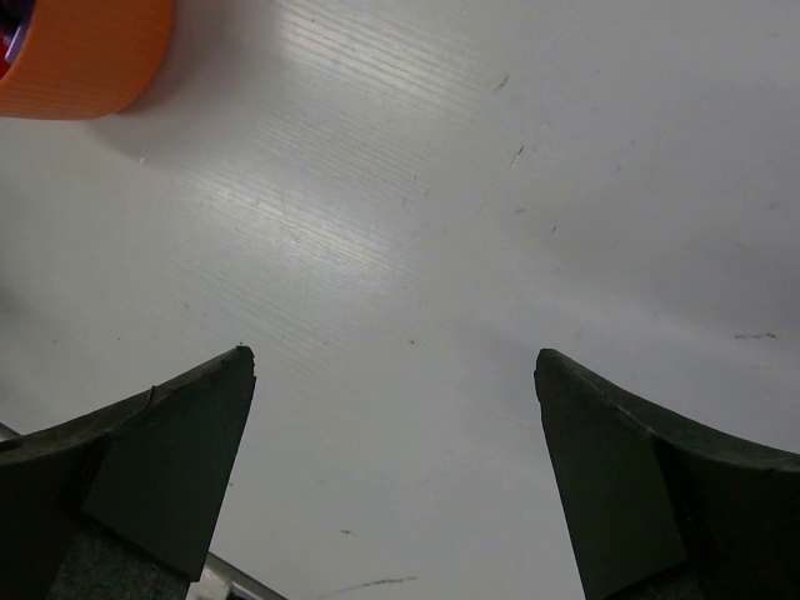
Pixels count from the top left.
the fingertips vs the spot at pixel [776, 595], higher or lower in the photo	Higher.
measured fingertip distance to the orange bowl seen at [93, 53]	0.22 metres.
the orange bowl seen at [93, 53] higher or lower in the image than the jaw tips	Higher.
